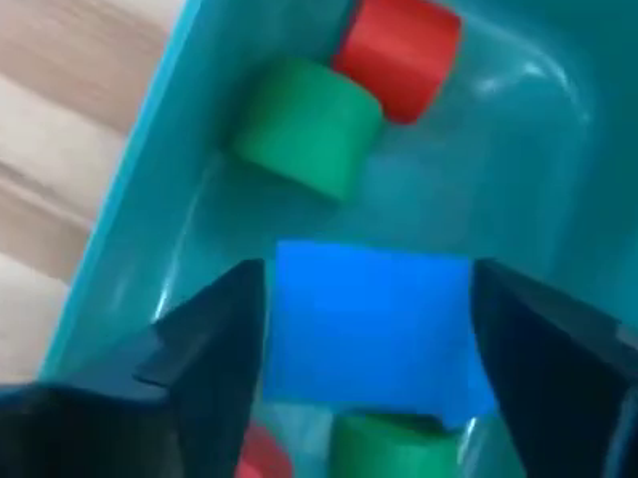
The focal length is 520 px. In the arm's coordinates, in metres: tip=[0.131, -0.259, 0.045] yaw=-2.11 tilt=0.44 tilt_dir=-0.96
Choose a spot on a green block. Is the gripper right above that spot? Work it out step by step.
Green block: pixel (310, 124)
Where the gripper would land: (374, 279)
Error right in the image ≈ -0.008 m
Error up in the image ≈ 0.037 m
Image right, in the arm's axes = (cos(yaw), sin(yaw)) = (cos(-2.11), sin(-2.11)) = (-0.513, -0.858)
Image up, in the arm's axes = (-sin(yaw), cos(yaw)) = (0.858, -0.513)
Move = error right × image right + error up × image up = -0.008 × (-0.513, -0.858) + 0.037 × (0.858, -0.513) = (0.036, -0.012) m
New position = tip + move = (0.131, -0.259) + (0.036, -0.012) = (0.167, -0.271) m
Distance to move = √(0.036² + (-0.012)²) = 0.038 m
Lined up (within 0.02 m)? 0.038 ≥ 0.02, so no
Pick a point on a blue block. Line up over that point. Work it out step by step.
Blue block: pixel (372, 323)
Where the gripper would land: (374, 279)
Error right in the image ≈ -0.002 m
Error up in the image ≈ -0.008 m
Image right, in the arm's axes = (cos(yaw), sin(yaw)) = (cos(-2.11), sin(-2.11)) = (-0.513, -0.858)
Image up, in the arm's axes = (-sin(yaw), cos(yaw)) = (0.858, -0.513)
Move = error right × image right + error up × image up = -0.002 × (-0.513, -0.858) + (-0.008) × (0.858, -0.513) = (-0.006, 0.006) m
New position = tip + move = (0.131, -0.259) + (-0.006, 0.006) = (0.125, -0.253) m
Distance to move = √((-0.006)² + 0.006²) = 0.008 m
Already lined up (within 0.02 m)? 0.008 < 0.02, so yes
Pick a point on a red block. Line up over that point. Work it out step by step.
Red block: pixel (399, 39)
Where the gripper would land: (374, 279)
Error right in the image ≈ 0.017 m
Error up in the image ≈ 0.063 m
Image right, in the arm's axes = (cos(yaw), sin(yaw)) = (cos(-2.11), sin(-2.11)) = (-0.513, -0.858)
Image up, in the arm's axes = (-sin(yaw), cos(yaw)) = (0.858, -0.513)
Move = error right × image right + error up × image up = 0.017 × (-0.513, -0.858) + 0.063 × (0.858, -0.513) = (0.045, -0.047) m
New position = tip + move = (0.131, -0.259) + (0.045, -0.047) = (0.176, -0.306) m
Distance to move = √(0.045² + (-0.047)²) = 0.065 m
Already lined up (within 0.02 m)? 0.065 ≥ 0.02, so no
